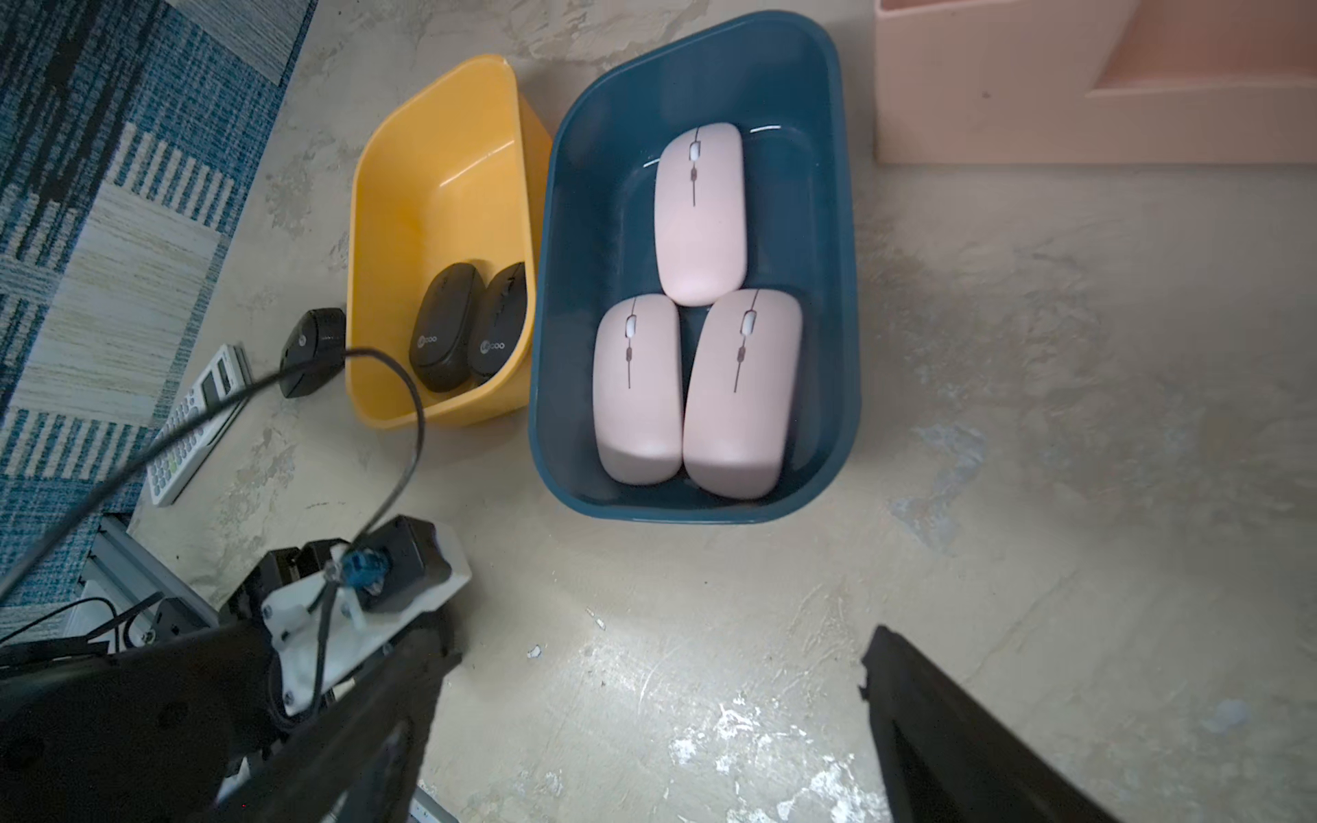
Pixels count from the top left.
Input: Could you tell me how long the black mouse located at 446,315 is in the real world? Use centimetres. Digits only.
Output: 9.7
Input: which is nearer, the black mouse located at 446,315 or the blue bin located at 752,73
Output: blue bin
